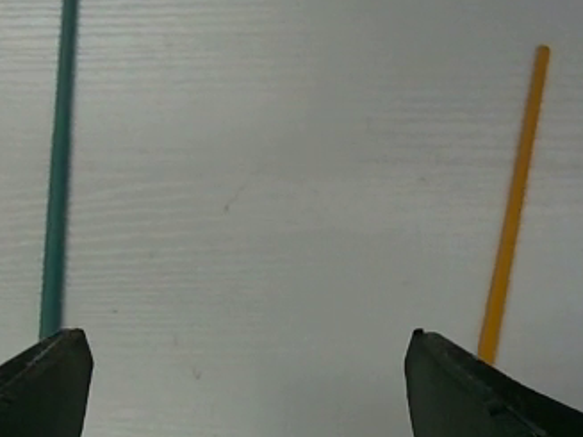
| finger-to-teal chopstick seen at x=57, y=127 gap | 16 cm |
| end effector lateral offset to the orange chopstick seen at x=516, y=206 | right 10 cm |
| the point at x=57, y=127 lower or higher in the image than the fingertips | higher |
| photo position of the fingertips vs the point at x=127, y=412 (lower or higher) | higher |
